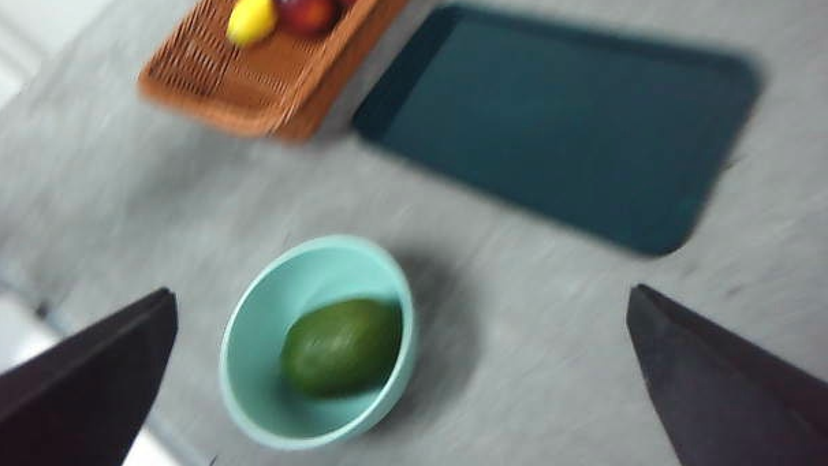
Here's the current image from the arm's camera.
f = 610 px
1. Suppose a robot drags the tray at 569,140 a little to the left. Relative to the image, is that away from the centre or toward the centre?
Toward the centre
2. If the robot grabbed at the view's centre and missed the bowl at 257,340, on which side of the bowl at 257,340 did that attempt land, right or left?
Right
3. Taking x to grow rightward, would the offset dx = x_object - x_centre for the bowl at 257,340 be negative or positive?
Negative
